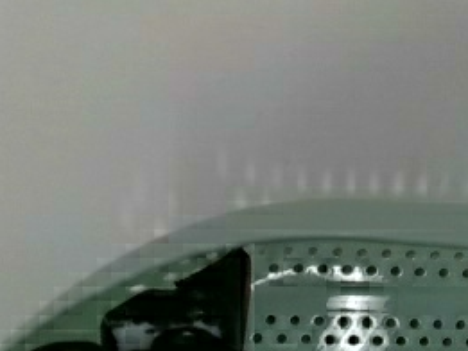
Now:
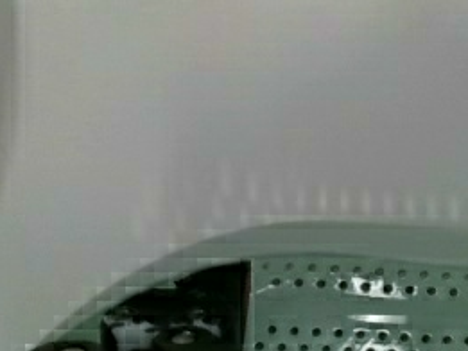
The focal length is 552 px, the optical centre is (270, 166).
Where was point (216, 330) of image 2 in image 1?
on the gripper
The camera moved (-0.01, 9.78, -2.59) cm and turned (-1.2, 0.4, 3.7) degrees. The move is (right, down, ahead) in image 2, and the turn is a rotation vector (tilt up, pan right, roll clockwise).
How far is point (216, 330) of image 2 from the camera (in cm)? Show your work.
In image 1: it moves with the camera, so can't triangulate
Depth ~ 10.8 cm
